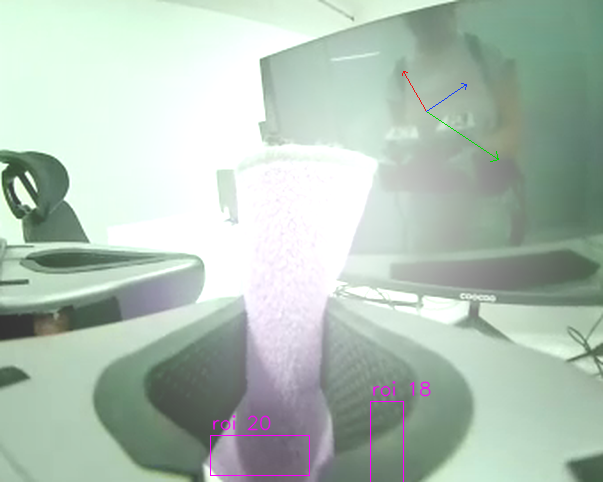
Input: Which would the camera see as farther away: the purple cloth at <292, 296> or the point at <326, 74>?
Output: Farther: the point at <326, 74>
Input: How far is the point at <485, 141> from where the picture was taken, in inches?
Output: Looks like 10.0 inches.
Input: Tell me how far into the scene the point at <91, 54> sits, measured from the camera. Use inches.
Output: Estimated at 53.5 inches.
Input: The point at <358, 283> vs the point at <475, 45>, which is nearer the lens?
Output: The point at <475, 45> is nearer.
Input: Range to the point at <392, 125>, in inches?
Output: Around 11.8 inches.
